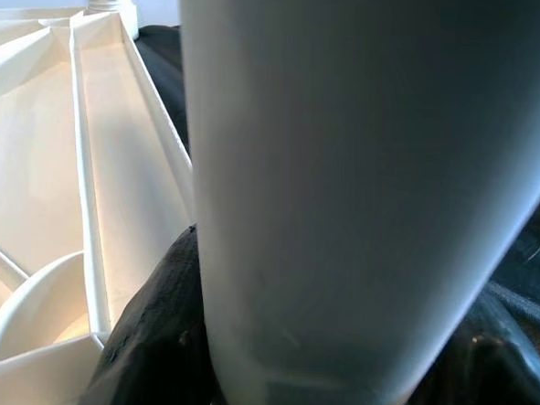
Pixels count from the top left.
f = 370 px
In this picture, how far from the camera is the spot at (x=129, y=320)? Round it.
About 0.06 m.
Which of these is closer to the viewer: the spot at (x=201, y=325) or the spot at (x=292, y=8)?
The spot at (x=292, y=8).
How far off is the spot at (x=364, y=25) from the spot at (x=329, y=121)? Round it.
About 0.01 m.
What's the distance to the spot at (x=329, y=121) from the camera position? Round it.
About 0.04 m.
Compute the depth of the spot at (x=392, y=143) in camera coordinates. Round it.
About 0.04 m.
